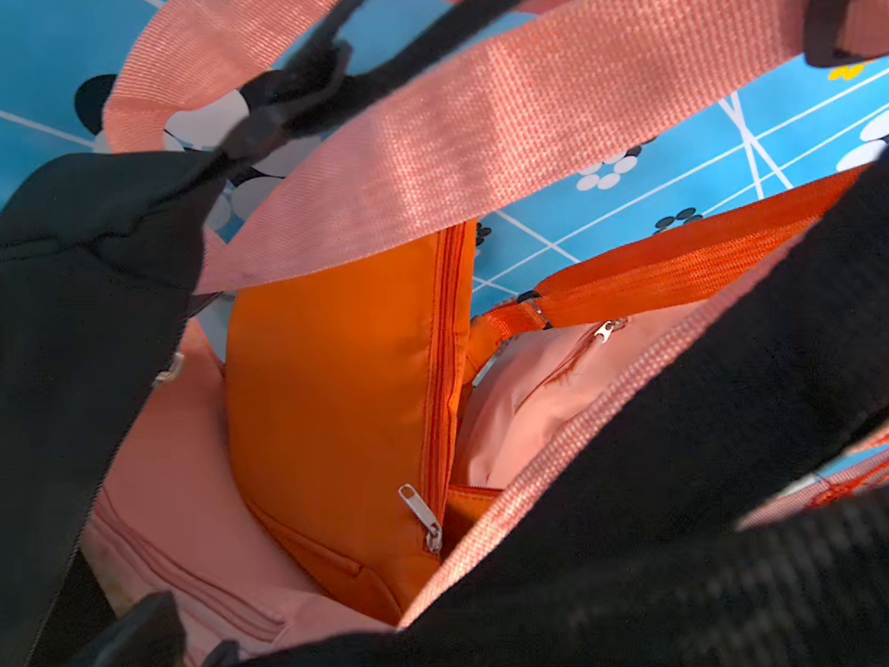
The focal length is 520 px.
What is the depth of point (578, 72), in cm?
11.7
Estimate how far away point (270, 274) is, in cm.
18.9
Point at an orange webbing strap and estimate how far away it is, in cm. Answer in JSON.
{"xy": [677, 266], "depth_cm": 26.6}
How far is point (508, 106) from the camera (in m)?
0.125
